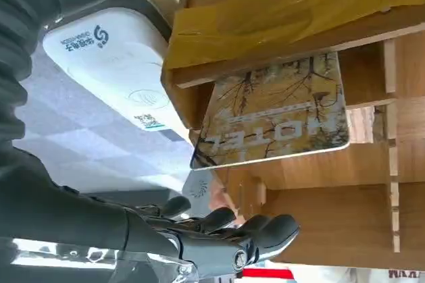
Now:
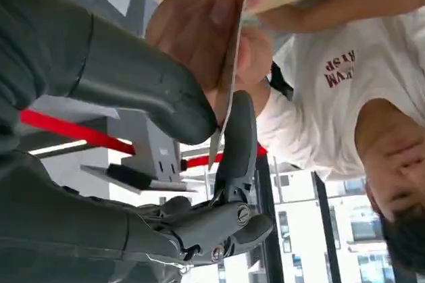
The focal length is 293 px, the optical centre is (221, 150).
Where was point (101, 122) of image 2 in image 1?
[162, 193]
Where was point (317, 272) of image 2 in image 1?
out of view
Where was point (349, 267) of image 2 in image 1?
out of view
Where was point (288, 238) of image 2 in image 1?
out of view
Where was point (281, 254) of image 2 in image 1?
out of view
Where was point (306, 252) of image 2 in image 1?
out of view
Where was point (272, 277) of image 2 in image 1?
out of view
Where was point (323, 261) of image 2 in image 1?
out of view
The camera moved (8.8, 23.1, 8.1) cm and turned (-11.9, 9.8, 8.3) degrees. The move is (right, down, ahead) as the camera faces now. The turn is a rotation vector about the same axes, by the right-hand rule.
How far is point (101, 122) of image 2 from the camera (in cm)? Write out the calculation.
Same point in image 1: (162, 193)
Lens distortion: small
Corrected for the turn = (162, 193) rotated by (11.9, -9.8, -8.3) degrees = (111, 145)
Shift in y = 145 − 122 = 23 px
Pixels from centre = 145 − 150 = -5 px
Depth = (focal length × move down − pixels from centre × move ahead) / shift = (293 × 23.1 − (-5) × 8.1) / 23 = (6768.3 − (-40.5)) / 23 = 6808.8 / 23 = 296.0 cm
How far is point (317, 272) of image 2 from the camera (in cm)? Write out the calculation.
Same point in image 1: out of view, so can't triangulate
Depth ≈ 278.8 cm
